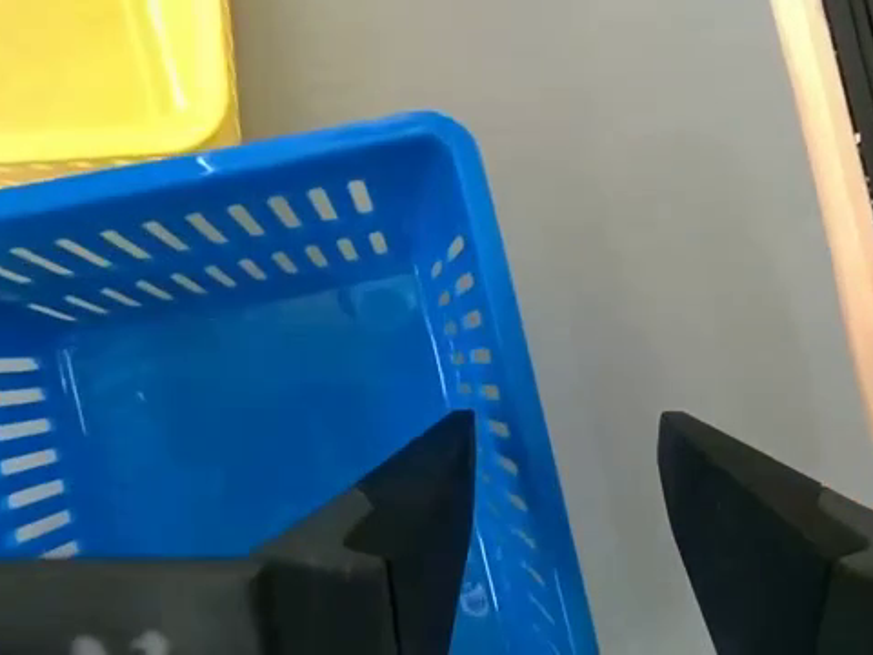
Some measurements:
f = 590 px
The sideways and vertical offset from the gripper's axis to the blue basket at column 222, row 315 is 9.3 centimetres left and 0.4 centimetres up.
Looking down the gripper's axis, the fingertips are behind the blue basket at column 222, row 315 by 5.9 centimetres.
